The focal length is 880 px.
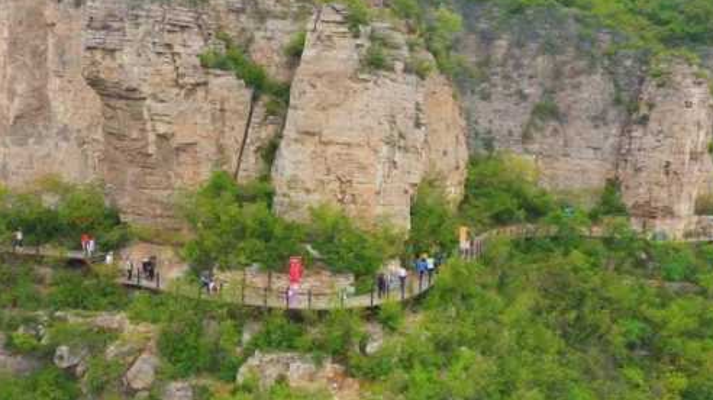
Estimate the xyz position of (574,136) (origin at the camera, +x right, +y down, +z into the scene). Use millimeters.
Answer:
(7827, -2263, 31470)

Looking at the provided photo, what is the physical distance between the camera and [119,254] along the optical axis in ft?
76.6

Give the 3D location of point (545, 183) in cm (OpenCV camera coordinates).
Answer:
(678, -60, 3147)

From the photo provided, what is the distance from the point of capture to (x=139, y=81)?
21.8 metres

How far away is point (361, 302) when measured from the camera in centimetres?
2097

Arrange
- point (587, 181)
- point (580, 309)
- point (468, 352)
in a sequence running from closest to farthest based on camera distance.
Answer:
1. point (468, 352)
2. point (580, 309)
3. point (587, 181)

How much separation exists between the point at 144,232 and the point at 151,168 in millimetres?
1711

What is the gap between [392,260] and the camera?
2216 cm

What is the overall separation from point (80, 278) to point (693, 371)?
56.0 ft

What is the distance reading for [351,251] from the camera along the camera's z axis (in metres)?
21.0

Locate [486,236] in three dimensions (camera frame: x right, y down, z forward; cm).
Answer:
(403, 115, 2730)

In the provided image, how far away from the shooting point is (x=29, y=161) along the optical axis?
24.9m

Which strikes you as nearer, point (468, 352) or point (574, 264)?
point (468, 352)

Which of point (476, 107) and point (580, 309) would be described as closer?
point (580, 309)

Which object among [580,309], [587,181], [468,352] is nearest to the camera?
[468,352]

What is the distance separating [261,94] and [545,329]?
9.92 m

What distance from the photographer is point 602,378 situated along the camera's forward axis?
23.6 meters

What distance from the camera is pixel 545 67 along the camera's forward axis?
105 feet

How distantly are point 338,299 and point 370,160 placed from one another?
3.44 meters

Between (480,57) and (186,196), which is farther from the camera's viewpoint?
(480,57)

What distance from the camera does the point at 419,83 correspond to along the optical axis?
23101 mm

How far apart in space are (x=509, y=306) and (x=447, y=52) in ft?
31.5

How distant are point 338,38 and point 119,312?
8524 mm
